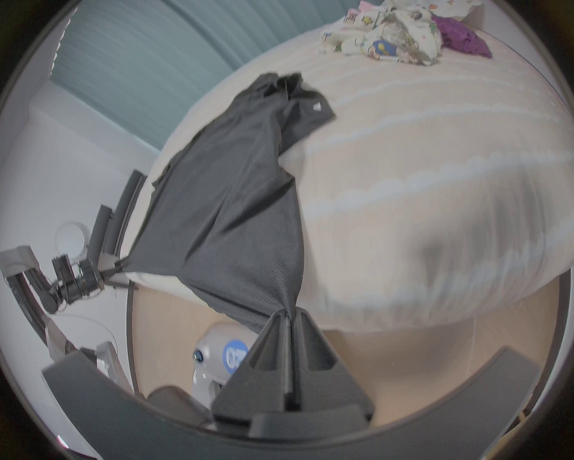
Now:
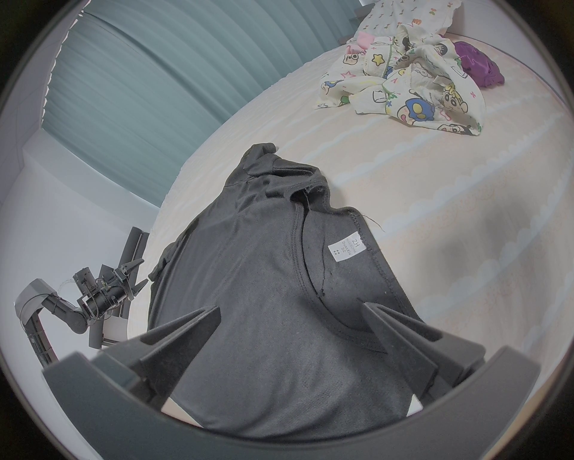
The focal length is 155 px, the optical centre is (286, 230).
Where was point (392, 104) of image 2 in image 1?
[364, 44]
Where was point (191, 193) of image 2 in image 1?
[199, 120]
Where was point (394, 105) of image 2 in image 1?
[365, 45]
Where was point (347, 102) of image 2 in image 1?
[340, 49]
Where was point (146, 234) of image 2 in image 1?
[146, 177]
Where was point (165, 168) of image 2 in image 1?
[171, 112]
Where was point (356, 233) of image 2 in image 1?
[317, 103]
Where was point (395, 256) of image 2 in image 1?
[340, 110]
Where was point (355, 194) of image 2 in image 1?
[323, 89]
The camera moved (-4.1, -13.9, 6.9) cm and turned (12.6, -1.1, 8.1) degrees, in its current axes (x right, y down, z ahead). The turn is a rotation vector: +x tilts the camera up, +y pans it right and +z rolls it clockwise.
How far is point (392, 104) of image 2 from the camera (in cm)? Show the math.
Match in image 1: (364, 44)
Lens distortion: too large to triangulate
Estimated depth ≈ 14.2 cm
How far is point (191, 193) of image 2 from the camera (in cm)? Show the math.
Match in image 1: (199, 120)
Lens distortion: too large to triangulate
Estimated depth ≈ 51.3 cm
